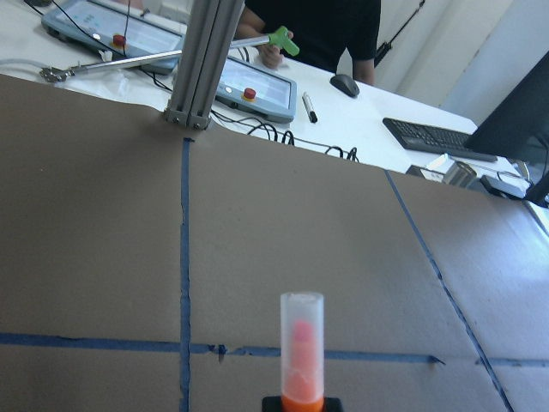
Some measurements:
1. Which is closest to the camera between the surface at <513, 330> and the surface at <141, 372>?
the surface at <141, 372>
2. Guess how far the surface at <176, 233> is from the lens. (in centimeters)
48.3 cm
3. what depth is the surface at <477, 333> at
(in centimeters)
55.7 cm
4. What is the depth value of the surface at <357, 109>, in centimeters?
126.6 cm
